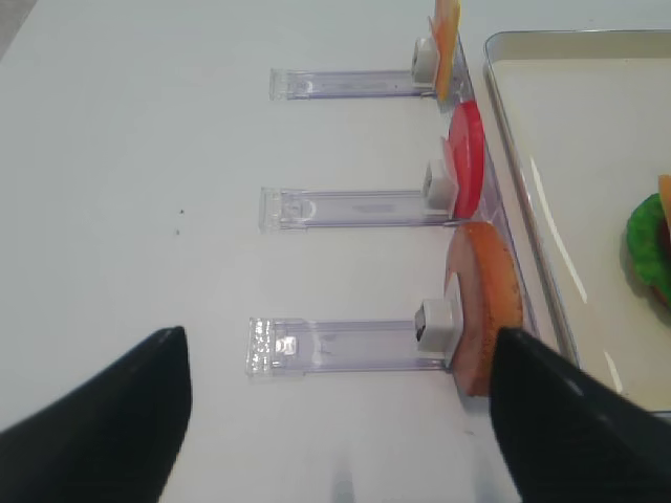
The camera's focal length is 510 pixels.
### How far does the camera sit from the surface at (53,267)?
38.9 cm from the camera.

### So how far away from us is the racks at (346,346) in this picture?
Close to 34.0 cm.

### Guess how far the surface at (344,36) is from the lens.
Roughly 54.7 cm from the viewpoint.

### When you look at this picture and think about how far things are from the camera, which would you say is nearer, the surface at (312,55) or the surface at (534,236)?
The surface at (534,236) is in front.

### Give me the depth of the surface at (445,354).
Close to 31.8 cm.

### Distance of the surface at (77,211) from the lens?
It's about 41.9 cm away.

